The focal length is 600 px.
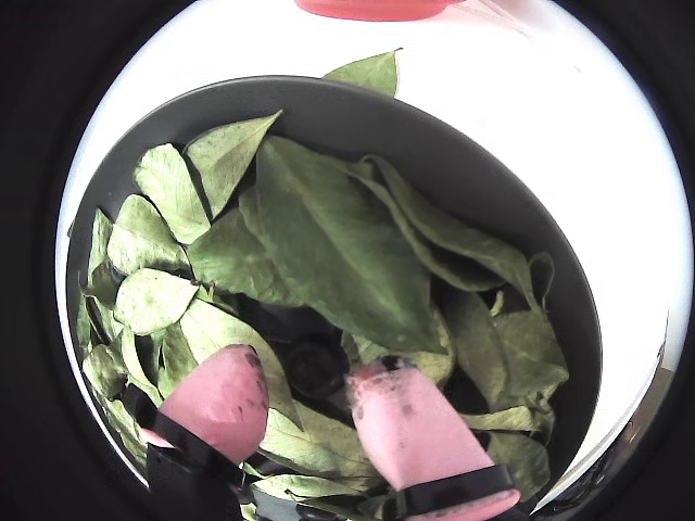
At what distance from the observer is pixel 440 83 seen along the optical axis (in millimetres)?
116

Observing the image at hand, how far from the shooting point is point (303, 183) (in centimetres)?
11.9

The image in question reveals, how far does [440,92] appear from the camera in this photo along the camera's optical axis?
0.12 meters

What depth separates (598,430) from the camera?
131 millimetres

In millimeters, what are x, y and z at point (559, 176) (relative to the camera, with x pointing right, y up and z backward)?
(34, 16, -116)

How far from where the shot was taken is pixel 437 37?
116mm

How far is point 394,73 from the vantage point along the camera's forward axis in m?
0.12

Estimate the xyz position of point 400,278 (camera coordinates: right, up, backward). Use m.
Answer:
(0.002, -0.004, -0.115)

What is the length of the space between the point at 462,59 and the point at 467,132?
0.02 m

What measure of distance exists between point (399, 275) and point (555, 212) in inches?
1.36

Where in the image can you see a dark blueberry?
(316,364)

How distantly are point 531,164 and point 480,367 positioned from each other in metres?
0.04

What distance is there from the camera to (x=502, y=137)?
4.56 inches

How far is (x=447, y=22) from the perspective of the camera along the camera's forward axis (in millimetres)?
115
